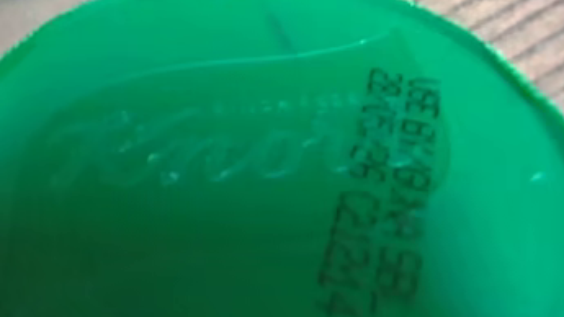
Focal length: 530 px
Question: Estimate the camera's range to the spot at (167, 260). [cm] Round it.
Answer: 7

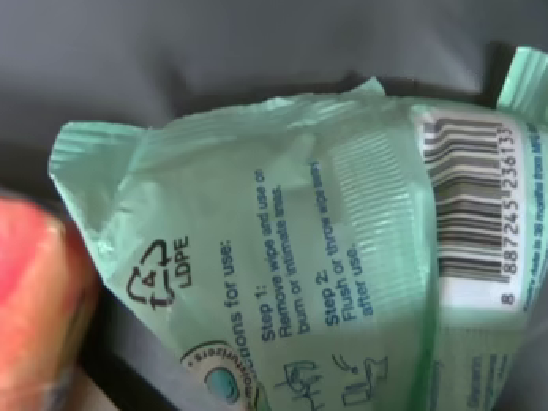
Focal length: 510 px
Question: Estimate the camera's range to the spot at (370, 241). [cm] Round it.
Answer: 7

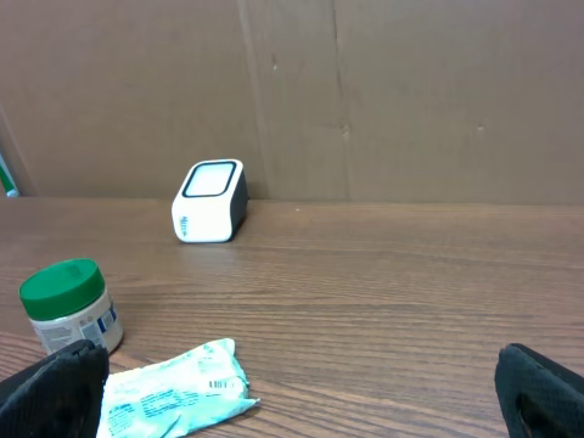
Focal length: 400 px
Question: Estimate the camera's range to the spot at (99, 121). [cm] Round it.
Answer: 79

